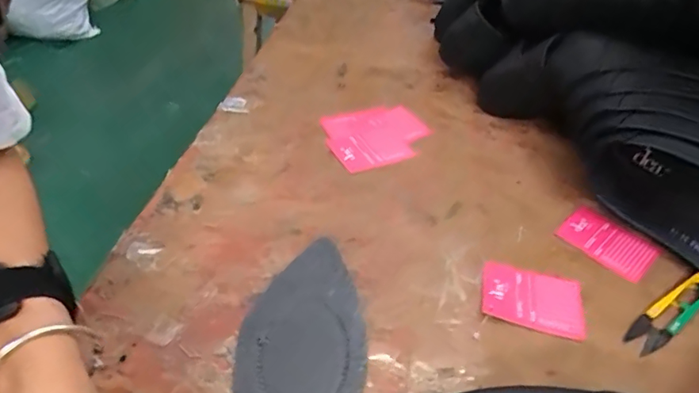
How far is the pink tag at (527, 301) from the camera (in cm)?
38.9
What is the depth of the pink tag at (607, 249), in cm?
44.1
